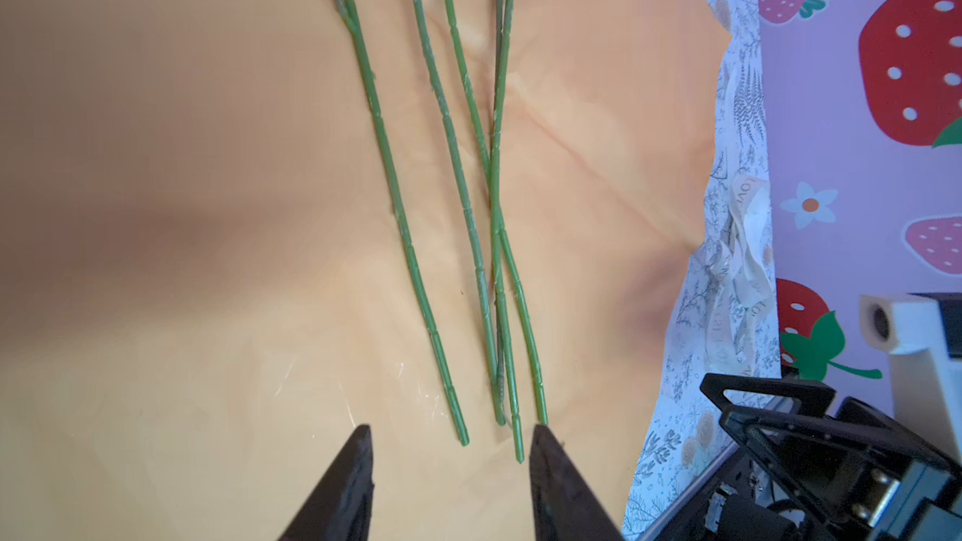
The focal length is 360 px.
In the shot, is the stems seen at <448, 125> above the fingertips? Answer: Yes.
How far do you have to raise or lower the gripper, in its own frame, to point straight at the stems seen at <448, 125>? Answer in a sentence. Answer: The up/down offset of the stems seen at <448, 125> from the tool axis, in the gripper frame, is 4.6 centimetres up.
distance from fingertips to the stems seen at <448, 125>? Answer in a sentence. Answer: The stems seen at <448, 125> is located 16.2 centimetres from the end effector's fingertips.
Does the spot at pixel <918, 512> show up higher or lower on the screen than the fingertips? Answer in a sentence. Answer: The spot at pixel <918, 512> is lower in the image.
